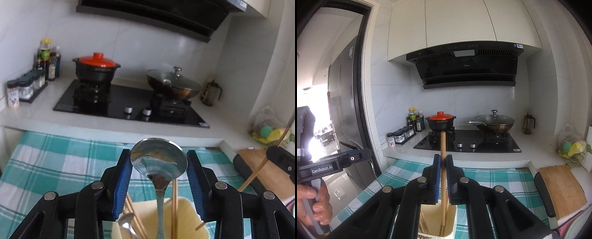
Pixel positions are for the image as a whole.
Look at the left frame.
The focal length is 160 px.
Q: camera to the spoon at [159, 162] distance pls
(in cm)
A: Its depth is about 11.1 centimetres.
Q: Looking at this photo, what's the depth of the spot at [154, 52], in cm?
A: It's about 103.5 centimetres away.
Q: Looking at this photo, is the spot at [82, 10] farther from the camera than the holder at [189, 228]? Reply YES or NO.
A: YES
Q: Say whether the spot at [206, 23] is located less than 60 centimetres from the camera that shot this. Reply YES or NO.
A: NO
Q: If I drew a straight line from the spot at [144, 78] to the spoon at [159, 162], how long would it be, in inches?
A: I get 41.4 inches.
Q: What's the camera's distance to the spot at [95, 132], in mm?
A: Its depth is about 576 millimetres.
